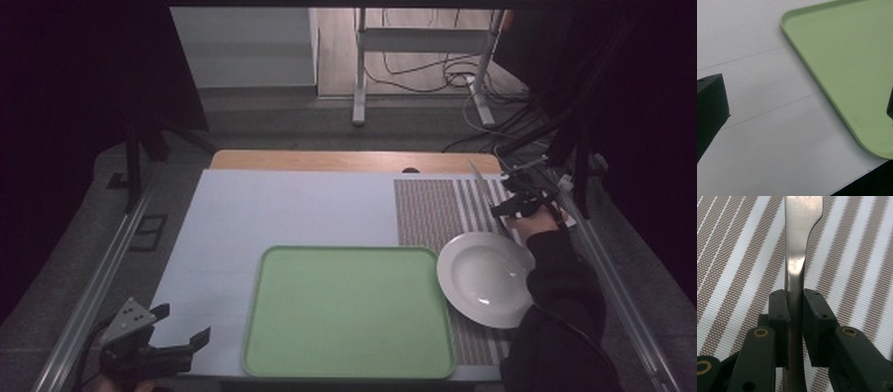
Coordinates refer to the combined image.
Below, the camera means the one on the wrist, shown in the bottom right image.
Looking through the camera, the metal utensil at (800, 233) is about 0.099 metres away.
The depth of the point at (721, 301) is 0.140 metres.
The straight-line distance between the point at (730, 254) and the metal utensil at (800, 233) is 0.075 metres.
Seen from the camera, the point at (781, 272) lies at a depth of 0.147 metres.
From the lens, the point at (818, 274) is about 0.149 metres away.
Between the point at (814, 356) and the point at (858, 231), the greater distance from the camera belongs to the point at (858, 231).
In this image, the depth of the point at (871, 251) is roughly 0.156 metres.
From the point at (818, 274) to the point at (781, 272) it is 0.030 metres.
